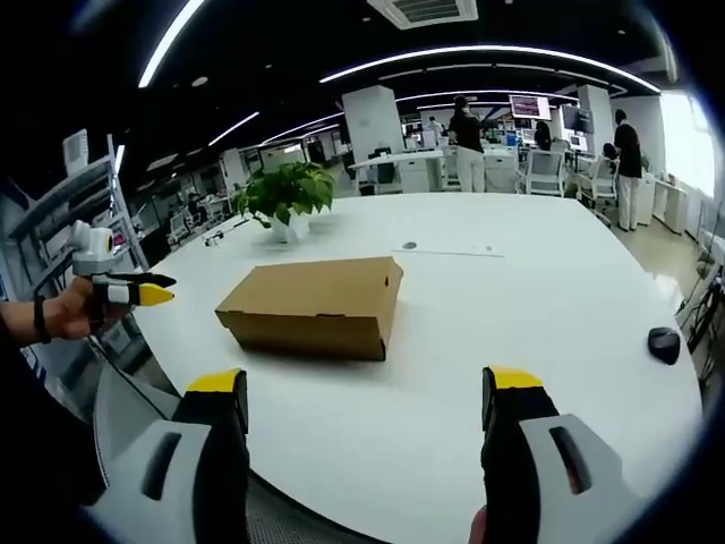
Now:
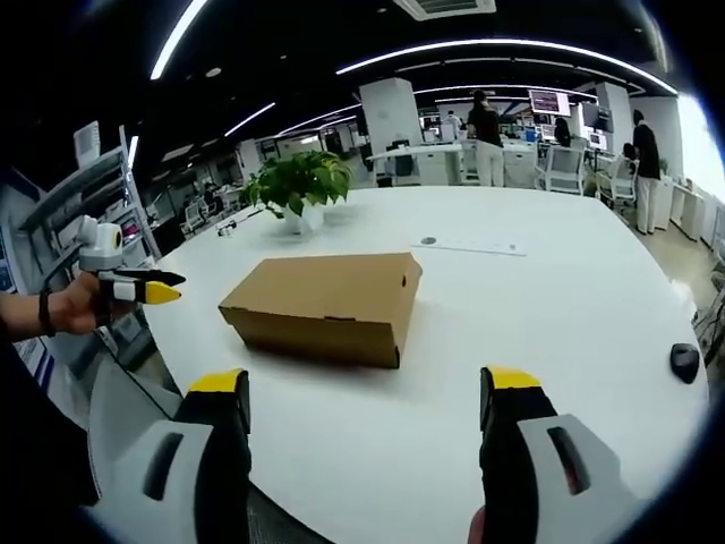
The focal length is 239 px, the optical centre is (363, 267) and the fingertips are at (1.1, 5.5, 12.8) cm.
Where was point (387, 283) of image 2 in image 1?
[372, 284]
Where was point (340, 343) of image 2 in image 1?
[331, 339]
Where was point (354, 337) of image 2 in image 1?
[344, 332]
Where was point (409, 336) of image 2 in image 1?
[393, 332]
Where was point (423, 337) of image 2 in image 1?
[407, 333]
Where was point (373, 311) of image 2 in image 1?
[360, 309]
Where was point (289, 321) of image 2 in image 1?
[283, 320]
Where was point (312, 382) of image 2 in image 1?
[306, 377]
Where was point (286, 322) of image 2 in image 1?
[280, 322]
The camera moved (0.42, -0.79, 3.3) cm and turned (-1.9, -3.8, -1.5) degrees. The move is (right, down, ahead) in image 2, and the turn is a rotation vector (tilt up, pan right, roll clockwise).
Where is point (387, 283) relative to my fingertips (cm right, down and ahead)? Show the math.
Same point in image 1: (372, 284)
Lens distortion: small
Corrected for the turn = (372, 284) rotated by (1.9, 3.8, 1.5) degrees = (388, 277)
Parallax in y = 277 − 283 = -6 px, too small to triangulate
Depth by eye ≈ 30.8 cm
Right of the camera = (x − centre x) × depth ÷ focal length = (387 − 363) × 30.8 ÷ 239 = 3.1 cm
Down from the camera = (y − centre y) × depth ÷ focal length = (283 − 267) × 30.8 ÷ 239 = 2.1 cm
From the fingertips = (right, down, depth) − fingertips = (3.1, 2.1, 30.8) − (1.1, 5.5, 12.8) = (2.0, -3.4, 18.0) cm
If I closed now, would that point be between the fingertips? no
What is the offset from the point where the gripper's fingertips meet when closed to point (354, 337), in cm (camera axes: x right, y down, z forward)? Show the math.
Same point in image 1: (344, 332)
Lens distortion: small
Corrected for the turn = (344, 332) rotated by (1.9, 3.8, 1.5) degrees = (358, 323)
Parallax in y = 323 − 337 = -14 px
Pixels from centre = 323 − 267 = 56 px
Depth = (focal length × move down − pixels from centre × move ahead) ÷ parallax = (239 × (-0.79) − 56 × 3.3) ÷ (-14) = (-188.81 − 184.8) ÷ (-14) = -373.61 ÷ (-14) = 26.7 cm
Right of the camera ≈ -1.1 cm
Down from the camera ≈ 8.0 cm
From the fingertips = (right, down, depth) − fingertips = (-1.1, 8.0, 26.7) − (1.1, 5.5, 12.8) = (-2.2, 2.5, 13.9) cm
If I closed now, would that point be between the fingertips? no
